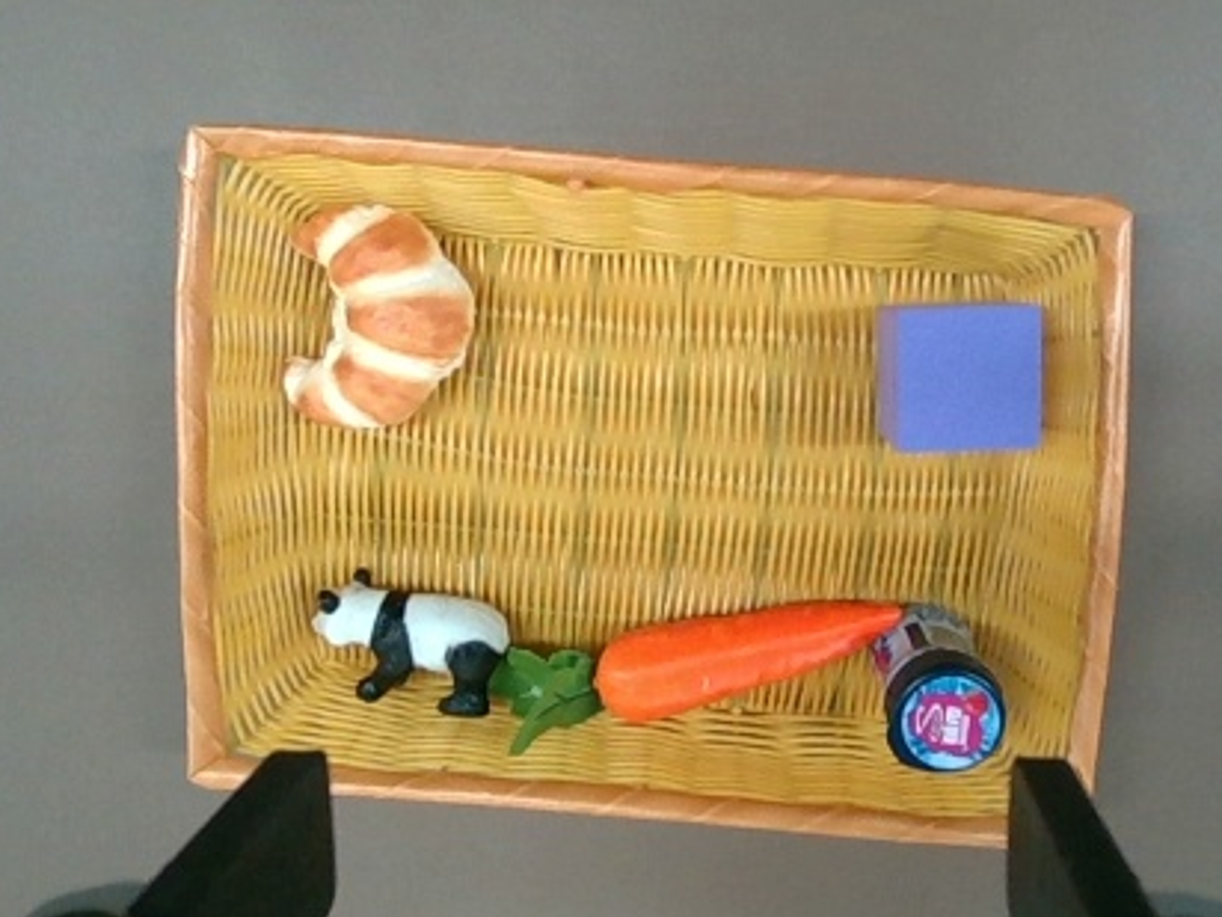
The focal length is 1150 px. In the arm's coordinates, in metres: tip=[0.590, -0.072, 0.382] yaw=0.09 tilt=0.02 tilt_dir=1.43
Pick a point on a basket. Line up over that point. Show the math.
Basket: at (651, 443)
Where the gripper would land: (717, 468)
Offset right in the image: about -0.031 m
Offset up in the image: about 0.013 m
Image right, in the arm's axes = (cos(yaw), sin(yaw)) = (cos(0.09), sin(0.09)) = (0.996, 0.090)
Image up, in the arm's axes = (-sin(yaw), cos(yaw)) = (-0.090, 0.996)
Move = offset right * image right + offset up * image up = -0.031 * (0.996, 0.090) + 0.013 * (-0.090, 0.996) = (-0.032, 0.010) m
Goal = tip + move = (0.590, -0.072) + (-0.032, 0.010) = (0.558, -0.062) m
Length of the move = sqrt((-0.032)^2 + 0.010^2) = 0.034 m
Lined up already (within 0.02 m)? 0.034 >= 0.02, so no
